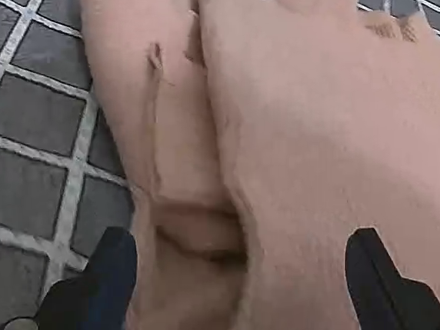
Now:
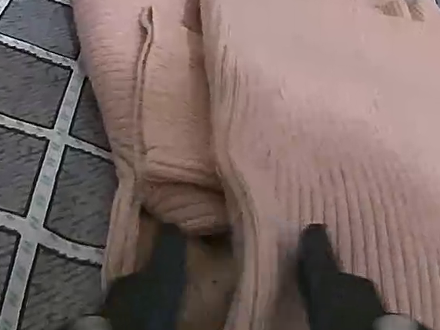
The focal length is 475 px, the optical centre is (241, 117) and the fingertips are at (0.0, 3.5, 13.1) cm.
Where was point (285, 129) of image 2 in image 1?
[287, 153]
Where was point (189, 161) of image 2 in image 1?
[200, 186]
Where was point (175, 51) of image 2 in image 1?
[181, 82]
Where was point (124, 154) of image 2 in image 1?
[139, 181]
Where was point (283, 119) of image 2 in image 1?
[285, 143]
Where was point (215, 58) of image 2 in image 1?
[219, 87]
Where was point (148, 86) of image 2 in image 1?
[158, 117]
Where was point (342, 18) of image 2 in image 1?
[338, 41]
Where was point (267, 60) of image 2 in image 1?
[268, 86]
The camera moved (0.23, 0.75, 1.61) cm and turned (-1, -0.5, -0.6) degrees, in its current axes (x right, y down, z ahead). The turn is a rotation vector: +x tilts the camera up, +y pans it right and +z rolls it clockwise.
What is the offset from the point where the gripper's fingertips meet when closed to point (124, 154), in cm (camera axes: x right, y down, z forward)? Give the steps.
Same point in image 1: (139, 181)
Lens distortion: small
Corrected for the turn = (139, 181) rotated by (1, 0.5, 0.6) degrees = (143, 171)
Disparity in x = 143 - 124 = 19 px
Pixels from centre = 143 - 241 = -98 px
Depth = (focal length × move right - pixels from centre × move ahead) / disparity = (475 × 0.23 - (-98) × 1.61) / 19 = (109.25 - (-157.78)) / 19 = 267.03 / 19 = 14.1 cm
Right of the camera = (x - centre x) × depth / focal length = (124 - 241) × 14.1 / 475 = -3.5 cm
Down from the camera = (y - centre y) × depth / focal length = (154 - 117) × 14.1 / 475 = 1.1 cm
From the fingertips = (right, down, depth) - fingertips = (-3.5, 1.1, 14.1) - (0.0, 3.5, 13.1) = (-3.5, -2.4, 1.0) cm
If I closed now, would that point be between the fingertips? no
